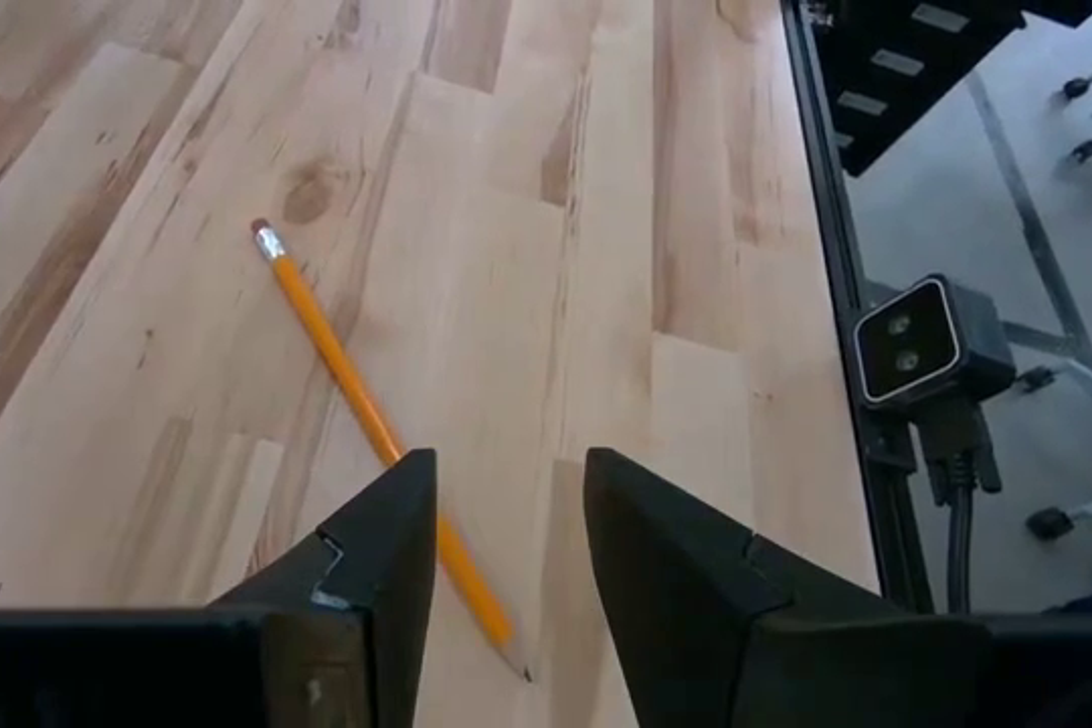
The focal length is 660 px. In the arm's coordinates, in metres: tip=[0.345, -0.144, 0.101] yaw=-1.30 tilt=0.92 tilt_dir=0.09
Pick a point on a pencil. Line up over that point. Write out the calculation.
Pencil: pixel (492, 617)
Spot straight below the gripper: (413, 618)
Offset right in the picture ≈ 0.025 m
Offset up in the picture ≈ 0.000 m
Picture right, in the arm's axes = (cos(yaw), sin(yaw)) = (cos(-1.30), sin(-1.30)) = (0.267, -0.964)
Picture up, in the arm's axes = (-sin(yaw), cos(yaw)) = (0.964, 0.267)
Move = offset right · picture right + offset up · picture up = 0.025 · (0.267, -0.964) + 0.000 · (0.964, 0.267) = (0.007, -0.024) m
Target = tip + move = (0.345, -0.144) + (0.007, -0.024) = (0.352, -0.168) m
Distance to move = √(0.007² + (-0.024)²) = 0.025 m
Already lined up (within 0.02 m)? 0.025 ≥ 0.02, so no
